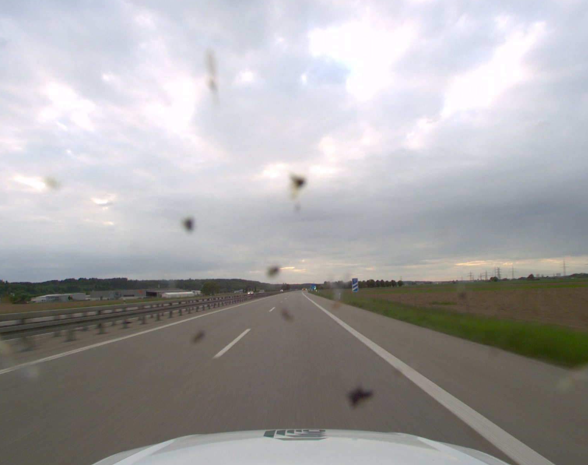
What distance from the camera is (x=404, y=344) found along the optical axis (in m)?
9.95

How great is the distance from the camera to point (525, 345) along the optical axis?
8422 millimetres

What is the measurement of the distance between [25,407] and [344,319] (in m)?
15.3

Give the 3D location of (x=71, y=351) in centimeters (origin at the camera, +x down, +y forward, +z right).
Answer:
(305, 945, -582)

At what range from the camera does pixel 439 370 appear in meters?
6.74

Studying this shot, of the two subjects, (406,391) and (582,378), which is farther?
(582,378)

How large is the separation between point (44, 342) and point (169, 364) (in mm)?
7983

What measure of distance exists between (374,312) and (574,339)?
1627 centimetres

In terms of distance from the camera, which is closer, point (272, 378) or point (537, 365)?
point (272, 378)

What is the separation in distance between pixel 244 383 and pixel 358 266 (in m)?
38.6

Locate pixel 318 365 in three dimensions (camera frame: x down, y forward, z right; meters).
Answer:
(2.62, 7.28, 0.48)

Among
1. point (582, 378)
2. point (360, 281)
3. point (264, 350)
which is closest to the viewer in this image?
point (582, 378)

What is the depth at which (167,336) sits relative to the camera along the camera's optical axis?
12.6 metres

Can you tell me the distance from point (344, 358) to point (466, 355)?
8.98 ft

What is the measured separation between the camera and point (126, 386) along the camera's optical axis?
19.0ft

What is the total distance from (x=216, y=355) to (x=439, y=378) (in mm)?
4978

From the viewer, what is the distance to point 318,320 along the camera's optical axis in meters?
18.3

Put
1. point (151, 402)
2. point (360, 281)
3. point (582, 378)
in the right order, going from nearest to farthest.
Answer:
1. point (151, 402)
2. point (582, 378)
3. point (360, 281)

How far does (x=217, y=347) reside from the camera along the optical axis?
967cm

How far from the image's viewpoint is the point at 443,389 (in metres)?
5.40

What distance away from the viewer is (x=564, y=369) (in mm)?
6732

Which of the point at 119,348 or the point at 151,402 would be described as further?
the point at 119,348

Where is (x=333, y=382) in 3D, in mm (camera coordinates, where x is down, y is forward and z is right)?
(2419, 5915, 648)
